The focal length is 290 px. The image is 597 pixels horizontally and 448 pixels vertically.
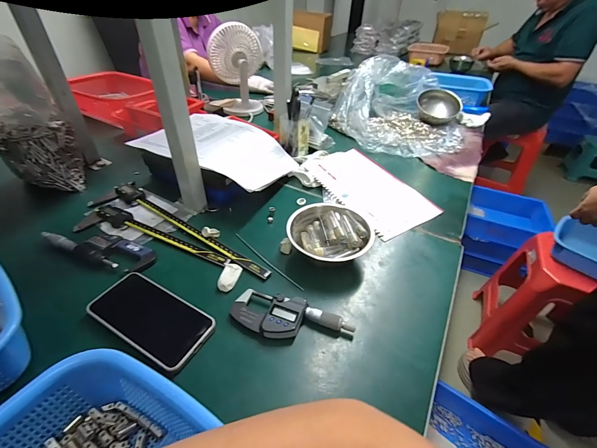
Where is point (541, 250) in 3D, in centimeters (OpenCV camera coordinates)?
(82.3, 9.0, 99.4)

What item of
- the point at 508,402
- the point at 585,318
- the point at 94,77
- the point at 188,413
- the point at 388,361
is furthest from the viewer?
the point at 94,77

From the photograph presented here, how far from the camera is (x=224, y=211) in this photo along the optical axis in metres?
0.544

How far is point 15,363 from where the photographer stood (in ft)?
1.020

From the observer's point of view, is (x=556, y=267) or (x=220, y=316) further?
(x=556, y=267)

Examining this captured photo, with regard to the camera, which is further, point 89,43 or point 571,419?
point 89,43

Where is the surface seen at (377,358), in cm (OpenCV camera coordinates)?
(9.2, 15.6, 34.3)

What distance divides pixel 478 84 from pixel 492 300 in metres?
0.867

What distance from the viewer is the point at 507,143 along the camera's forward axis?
83.07 inches

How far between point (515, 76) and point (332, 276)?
194.6 centimetres

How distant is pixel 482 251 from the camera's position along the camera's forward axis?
141.6 cm

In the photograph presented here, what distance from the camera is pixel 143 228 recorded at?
1.641ft

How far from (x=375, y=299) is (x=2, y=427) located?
1.263 feet

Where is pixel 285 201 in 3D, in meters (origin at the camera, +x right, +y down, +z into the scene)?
(-0.026, -0.043, 0.575)

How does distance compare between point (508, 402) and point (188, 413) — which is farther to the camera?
point (508, 402)

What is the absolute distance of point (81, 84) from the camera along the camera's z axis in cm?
98.4

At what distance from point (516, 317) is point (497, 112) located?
1435 millimetres

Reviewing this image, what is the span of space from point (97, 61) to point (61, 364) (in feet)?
6.605

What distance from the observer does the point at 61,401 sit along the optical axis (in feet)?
0.859

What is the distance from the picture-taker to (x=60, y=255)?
43.9 centimetres

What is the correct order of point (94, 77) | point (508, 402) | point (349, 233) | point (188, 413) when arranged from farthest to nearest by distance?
point (94, 77) > point (508, 402) > point (349, 233) > point (188, 413)

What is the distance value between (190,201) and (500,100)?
2.068 m

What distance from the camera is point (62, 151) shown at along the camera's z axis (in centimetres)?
57.0
